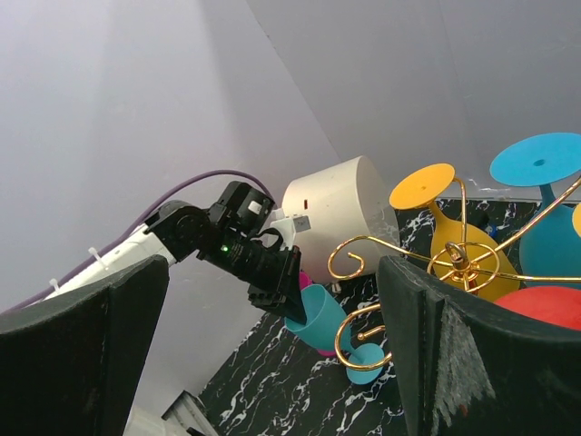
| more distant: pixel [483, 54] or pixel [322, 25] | pixel [322, 25] |
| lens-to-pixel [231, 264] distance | 486 millimeters |
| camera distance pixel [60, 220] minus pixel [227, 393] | -109 millimeters |
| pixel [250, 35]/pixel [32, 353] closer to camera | pixel [32, 353] |
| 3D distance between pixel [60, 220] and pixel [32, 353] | 712 millimeters |
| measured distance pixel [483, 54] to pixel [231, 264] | 558 millimeters |
